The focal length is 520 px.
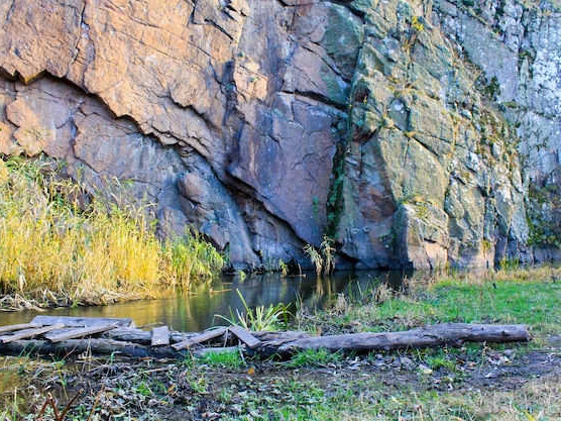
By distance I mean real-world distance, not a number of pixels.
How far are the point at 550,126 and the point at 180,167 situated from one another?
17488mm

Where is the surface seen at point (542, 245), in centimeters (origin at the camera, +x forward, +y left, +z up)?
(2039, -1043, -141)

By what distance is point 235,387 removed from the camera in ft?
13.1

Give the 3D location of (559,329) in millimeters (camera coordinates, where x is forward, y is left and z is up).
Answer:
(5180, -2825, -1205)

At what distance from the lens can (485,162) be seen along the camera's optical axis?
1971 centimetres

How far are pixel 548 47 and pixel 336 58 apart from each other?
11.7 metres

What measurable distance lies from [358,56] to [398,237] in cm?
730

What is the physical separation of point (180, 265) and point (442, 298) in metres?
6.65

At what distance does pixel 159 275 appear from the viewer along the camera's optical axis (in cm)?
1107

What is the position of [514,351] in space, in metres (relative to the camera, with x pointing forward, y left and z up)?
(4.57, -2.09, -1.26)

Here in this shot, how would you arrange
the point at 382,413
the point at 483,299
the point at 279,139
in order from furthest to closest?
the point at 279,139 > the point at 483,299 > the point at 382,413

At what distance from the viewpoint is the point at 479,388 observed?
3.67 m

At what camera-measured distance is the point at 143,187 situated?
1648cm

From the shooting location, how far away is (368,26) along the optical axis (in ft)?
65.0

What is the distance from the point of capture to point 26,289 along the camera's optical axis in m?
8.39

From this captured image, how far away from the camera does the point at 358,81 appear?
18.4m

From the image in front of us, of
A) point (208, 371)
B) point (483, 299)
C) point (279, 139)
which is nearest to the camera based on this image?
point (208, 371)

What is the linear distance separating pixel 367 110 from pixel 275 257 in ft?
19.7

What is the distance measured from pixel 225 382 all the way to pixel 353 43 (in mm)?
17736

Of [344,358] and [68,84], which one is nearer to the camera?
[344,358]

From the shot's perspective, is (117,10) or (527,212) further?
(527,212)

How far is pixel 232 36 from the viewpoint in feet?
59.2

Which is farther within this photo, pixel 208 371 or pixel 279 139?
pixel 279 139
